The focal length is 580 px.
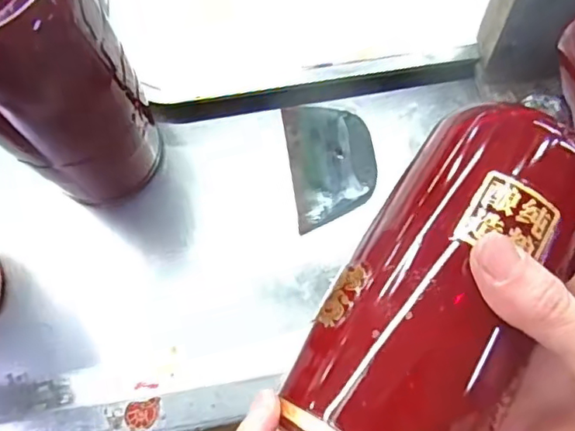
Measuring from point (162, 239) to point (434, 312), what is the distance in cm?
26.0

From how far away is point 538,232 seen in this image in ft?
0.692

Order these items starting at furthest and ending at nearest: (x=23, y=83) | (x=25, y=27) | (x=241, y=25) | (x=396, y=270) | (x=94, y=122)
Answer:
1. (x=241, y=25)
2. (x=94, y=122)
3. (x=23, y=83)
4. (x=25, y=27)
5. (x=396, y=270)

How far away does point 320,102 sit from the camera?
0.408 metres

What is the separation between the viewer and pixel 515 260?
195mm

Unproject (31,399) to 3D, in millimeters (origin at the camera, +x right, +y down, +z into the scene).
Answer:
(-152, 110, 354)

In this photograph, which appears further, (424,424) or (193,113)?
(193,113)

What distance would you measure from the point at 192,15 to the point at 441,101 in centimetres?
19.8

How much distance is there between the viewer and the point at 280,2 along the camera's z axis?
44.7cm

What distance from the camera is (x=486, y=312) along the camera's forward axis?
19.9 cm

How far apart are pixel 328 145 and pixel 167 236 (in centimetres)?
13.3

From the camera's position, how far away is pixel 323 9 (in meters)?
0.438

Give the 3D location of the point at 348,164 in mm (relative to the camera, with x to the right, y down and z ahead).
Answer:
(40, -33, 379)

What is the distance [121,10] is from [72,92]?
150 mm

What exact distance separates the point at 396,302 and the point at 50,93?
0.214 m

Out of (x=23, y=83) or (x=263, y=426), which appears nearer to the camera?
(x=263, y=426)

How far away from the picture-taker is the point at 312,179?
38.1 cm

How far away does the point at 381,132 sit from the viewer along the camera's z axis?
15.88 inches

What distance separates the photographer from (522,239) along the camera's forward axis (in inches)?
8.19

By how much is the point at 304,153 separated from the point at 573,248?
20.3 cm

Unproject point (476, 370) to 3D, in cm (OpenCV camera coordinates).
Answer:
(6.5, 5.3, 19.7)

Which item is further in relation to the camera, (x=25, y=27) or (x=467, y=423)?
(x=25, y=27)

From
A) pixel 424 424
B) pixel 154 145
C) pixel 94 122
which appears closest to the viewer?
pixel 424 424
